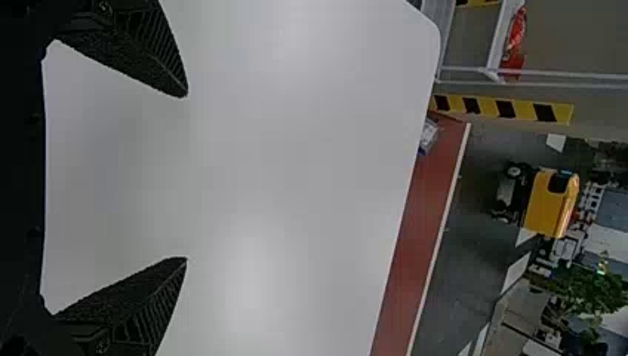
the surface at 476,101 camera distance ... 191.1 cm
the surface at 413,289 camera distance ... 280.2 cm
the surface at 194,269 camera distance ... 29.3 cm
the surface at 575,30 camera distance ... 159.7 cm
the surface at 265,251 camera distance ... 35.0 cm
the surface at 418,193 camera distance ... 241.9 cm
